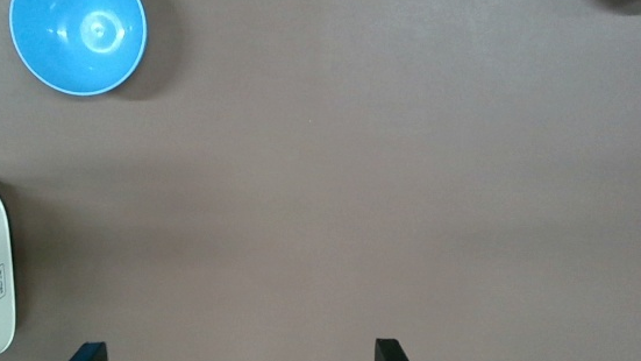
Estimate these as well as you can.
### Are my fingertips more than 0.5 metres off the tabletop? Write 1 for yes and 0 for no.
0

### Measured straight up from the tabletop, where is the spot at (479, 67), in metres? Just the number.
0.000

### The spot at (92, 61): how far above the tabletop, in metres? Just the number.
0.015

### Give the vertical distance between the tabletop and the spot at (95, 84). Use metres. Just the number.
0.036

